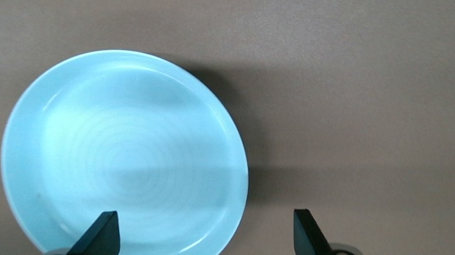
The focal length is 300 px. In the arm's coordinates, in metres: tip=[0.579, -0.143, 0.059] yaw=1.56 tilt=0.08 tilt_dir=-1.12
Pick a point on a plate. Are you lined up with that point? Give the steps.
Plate: at (125, 168)
Where the gripper would land: (218, 168)
Offset right in the picture ≈ -0.076 m
Offset up in the picture ≈ -0.001 m
Picture right, in the arm's axes = (cos(yaw), sin(yaw)) = (cos(1.56), sin(1.56)) = (0.011, 1.000)
Picture up, in the arm's axes = (-sin(yaw), cos(yaw)) = (-1.000, 0.011)
Move = offset right · picture right + offset up · picture up = -0.076 · (0.011, 1.000) + (-0.001) · (-1.000, 0.011) = (0.000, -0.076) m
Target = tip + move = (0.579, -0.143) + (0.000, -0.076) = (0.579, -0.219) m
Length of the move = √(0.000² + (-0.076)²) = 0.076 m
Lined up (within 0.02 m)? 0.076 ≥ 0.02, so no
